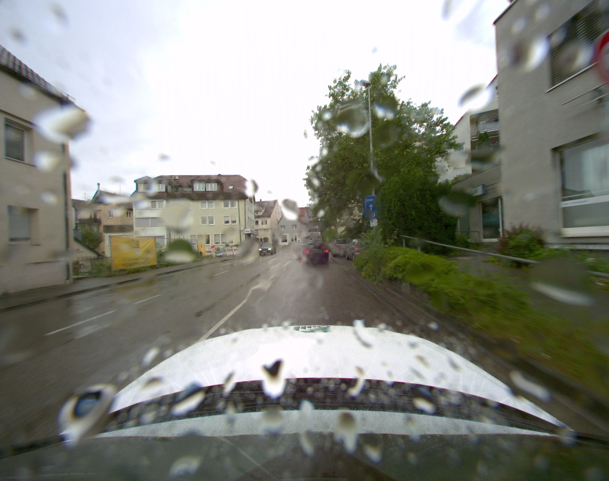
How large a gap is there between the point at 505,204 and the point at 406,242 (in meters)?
3.34

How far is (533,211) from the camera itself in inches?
266

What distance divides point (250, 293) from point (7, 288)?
8337 mm

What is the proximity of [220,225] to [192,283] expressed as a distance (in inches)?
1244

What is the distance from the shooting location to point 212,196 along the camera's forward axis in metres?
38.0

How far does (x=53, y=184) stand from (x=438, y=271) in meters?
13.8

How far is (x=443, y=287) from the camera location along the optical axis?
371 cm

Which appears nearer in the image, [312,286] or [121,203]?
[312,286]

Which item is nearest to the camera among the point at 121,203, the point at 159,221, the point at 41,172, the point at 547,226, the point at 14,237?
the point at 547,226

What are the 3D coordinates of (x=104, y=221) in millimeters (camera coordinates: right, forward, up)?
(-40552, 45237, 3414)

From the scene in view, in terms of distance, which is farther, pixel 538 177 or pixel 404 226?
pixel 404 226

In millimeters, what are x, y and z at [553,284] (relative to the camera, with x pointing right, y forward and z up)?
(4835, 4504, -884)

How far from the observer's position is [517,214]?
23.4ft

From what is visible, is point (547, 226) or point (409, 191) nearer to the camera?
point (547, 226)

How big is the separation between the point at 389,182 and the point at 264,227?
65717mm

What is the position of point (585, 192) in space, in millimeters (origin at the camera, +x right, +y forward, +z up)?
(6998, 5762, 1155)

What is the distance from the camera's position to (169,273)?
42.7ft

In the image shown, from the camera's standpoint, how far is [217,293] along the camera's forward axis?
23.1 ft

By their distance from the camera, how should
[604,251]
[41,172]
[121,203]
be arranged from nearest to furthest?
[604,251] < [41,172] < [121,203]

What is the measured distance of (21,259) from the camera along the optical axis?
7.94 m

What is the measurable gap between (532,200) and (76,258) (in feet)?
55.2

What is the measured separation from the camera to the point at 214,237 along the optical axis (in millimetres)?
38388

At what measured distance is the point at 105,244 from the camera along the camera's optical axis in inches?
1449
